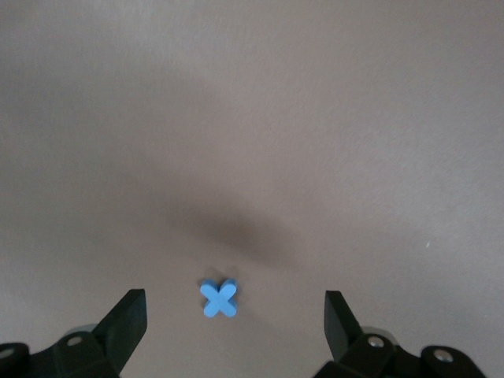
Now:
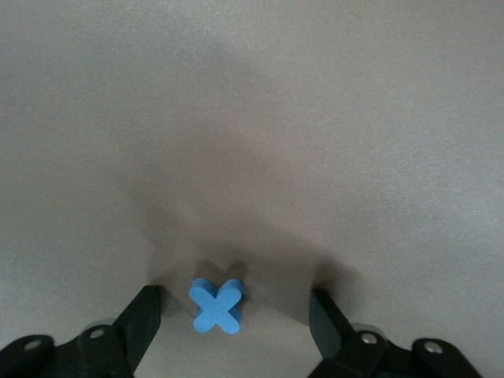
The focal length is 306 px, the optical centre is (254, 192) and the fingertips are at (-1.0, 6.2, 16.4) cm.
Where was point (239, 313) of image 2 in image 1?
[235, 301]
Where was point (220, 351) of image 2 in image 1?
[224, 330]
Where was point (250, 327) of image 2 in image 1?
[245, 311]
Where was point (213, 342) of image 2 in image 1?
[218, 324]
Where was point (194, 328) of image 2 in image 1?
[204, 314]
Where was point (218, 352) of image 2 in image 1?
[222, 331]
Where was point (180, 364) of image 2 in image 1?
[195, 341]
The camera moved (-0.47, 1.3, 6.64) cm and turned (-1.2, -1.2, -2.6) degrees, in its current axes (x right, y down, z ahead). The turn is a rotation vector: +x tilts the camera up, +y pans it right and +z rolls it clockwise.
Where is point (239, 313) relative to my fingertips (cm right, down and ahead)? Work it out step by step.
In image 1: (235, 301)
Lens distortion: small
Corrected for the turn = (235, 301) rotated by (1.2, 1.2, 2.6) degrees = (237, 293)
Shift in y = 293 − 313 = -20 px
Pixels from centre = 293 − 192 = 101 px
Depth = (focal length × move down − pixels from centre × move ahead) ÷ shift = (306 × 1.3 − 101 × 6.64) ÷ (-20) = (397.8 − 670.64) ÷ (-20) = -272.84 ÷ (-20) = 13.6 cm
Right of the camera = (x − centre x) × depth ÷ focal length = (239 − 254) × 13.6 ÷ 306 = -0.7 cm
Down from the camera = (y − centre y) × depth ÷ focal length = (313 − 192) × 13.6 ÷ 306 = 5.4 cm
Offset = (right, down, depth) − fingertips = (-0.7, 5.4, 13.6) − (-1.0, 6.2, 16.4) = (0.3, -0.8, -2.8) cm
Between the fingers? maybe
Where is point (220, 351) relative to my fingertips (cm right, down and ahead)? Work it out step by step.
In image 1: (224, 330)
Lens distortion: small
Corrected for the turn = (224, 330) rotated by (1.2, 1.2, 2.6) degrees = (225, 321)
Shift in y = 321 − 351 = -30 px
Pixels from centre = 321 − 192 = 129 px
Depth = (focal length × move down − pixels from centre × move ahead) ÷ shift = (306 × 1.3 − 129 × 6.64) ÷ (-30) = (397.8 − 856.56) ÷ (-30) = -458.76 ÷ (-30) = 15.3 cm
Right of the camera = (x − centre x) × depth ÷ focal length = (220 − 254) × 15.3 ÷ 306 = -1.7 cm
Down from the camera = (y − centre y) × depth ÷ focal length = (351 − 192) × 15.3 ÷ 306 = 8.0 cm
Offset = (right, down, depth) − fingertips = (-1.7, 8.0, 15.3) − (-1.0, 6.2, 16.4) = (-0.7, 1.8, -1.1) cm
Between the fingers? maybe
